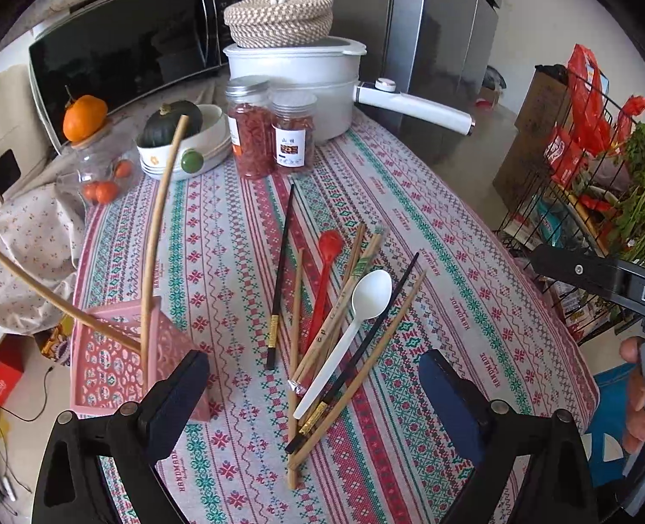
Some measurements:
| the spot at (x=245, y=121) z-depth | 29.3 centimeters. |
| the spot at (x=310, y=121) z-depth | 31.2 centimeters. |
| the spot at (x=262, y=288) z-depth | 26.6 centimeters. |
| the spot at (x=209, y=124) z-depth | 36.1 centimeters. |
